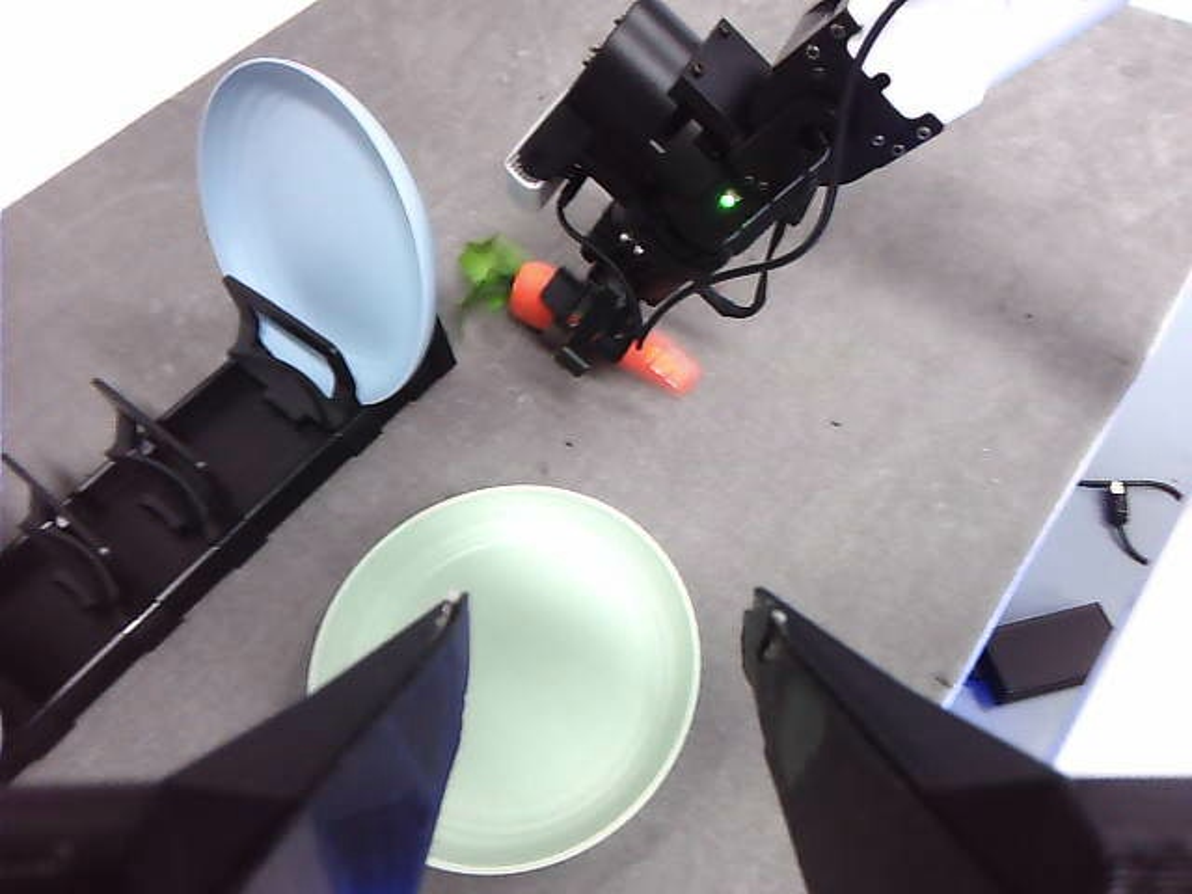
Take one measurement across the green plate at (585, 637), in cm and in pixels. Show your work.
True span ≈ 19.7 cm
Opposite edges: (414, 516), (624, 821)
Apparent span = √((624 − 414)² + (821 − 516)²) = 370 px
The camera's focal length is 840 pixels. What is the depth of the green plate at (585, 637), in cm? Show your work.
Distance = focal length × true span / apparent span = 840 × 19.7 / 370 = 44.7 cm
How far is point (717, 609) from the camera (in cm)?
46.4
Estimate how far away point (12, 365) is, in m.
0.602
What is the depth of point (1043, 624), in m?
1.132
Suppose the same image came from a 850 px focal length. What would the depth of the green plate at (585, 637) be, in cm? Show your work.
Distance = focal length × true span / apparent span = 850 × 19.7 / 370 = 45.3 cm
